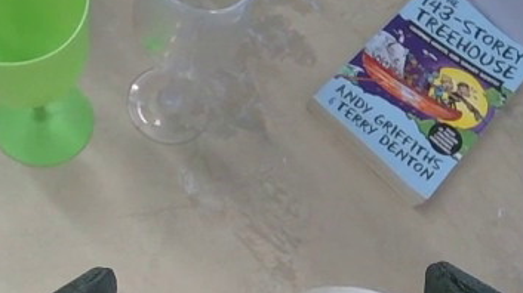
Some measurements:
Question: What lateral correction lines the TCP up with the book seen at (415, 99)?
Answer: Something like 13.2 cm right.

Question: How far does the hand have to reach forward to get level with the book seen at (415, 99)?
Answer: The book seen at (415, 99): 31.9 cm.

